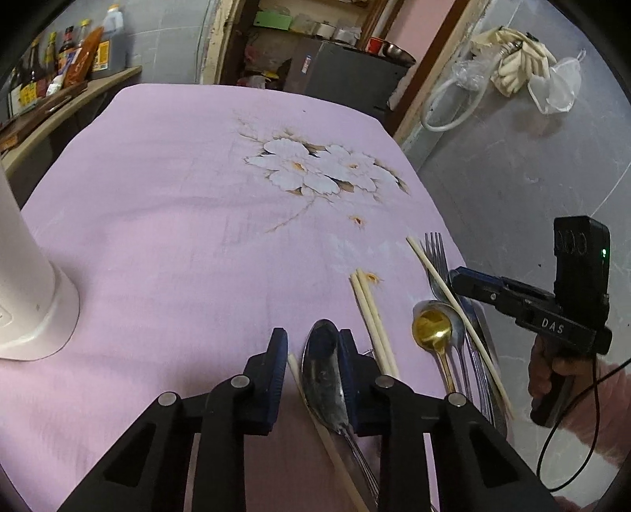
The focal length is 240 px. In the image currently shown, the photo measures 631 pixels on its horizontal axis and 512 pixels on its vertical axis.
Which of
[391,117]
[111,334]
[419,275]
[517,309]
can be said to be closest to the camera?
[111,334]

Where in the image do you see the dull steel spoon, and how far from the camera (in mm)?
(323,366), 115 mm

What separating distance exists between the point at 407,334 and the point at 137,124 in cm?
35.5

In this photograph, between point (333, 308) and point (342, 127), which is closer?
point (333, 308)

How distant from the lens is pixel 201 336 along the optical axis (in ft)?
0.37

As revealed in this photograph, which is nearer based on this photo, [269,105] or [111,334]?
[111,334]

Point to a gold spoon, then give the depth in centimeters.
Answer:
(432, 329), 14.6 centimeters

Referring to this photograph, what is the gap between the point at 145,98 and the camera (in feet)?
0.73

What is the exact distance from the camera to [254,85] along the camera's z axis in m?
1.19

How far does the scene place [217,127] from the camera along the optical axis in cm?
22.8

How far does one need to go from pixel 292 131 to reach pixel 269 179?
4.73 inches

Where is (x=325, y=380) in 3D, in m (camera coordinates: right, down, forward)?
(0.007, 0.052, 0.112)

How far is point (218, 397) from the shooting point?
0.07m

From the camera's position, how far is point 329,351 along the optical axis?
119mm

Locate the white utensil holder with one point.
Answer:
(28, 283)

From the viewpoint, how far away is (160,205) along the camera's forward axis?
148 millimetres

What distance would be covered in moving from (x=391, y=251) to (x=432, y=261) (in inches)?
1.75

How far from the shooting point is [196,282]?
0.416 feet

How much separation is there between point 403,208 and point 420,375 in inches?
6.63

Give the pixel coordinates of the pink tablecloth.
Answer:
[166,220]

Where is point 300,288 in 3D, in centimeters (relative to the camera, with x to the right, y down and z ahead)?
(-0.6, 0.9, 14.5)
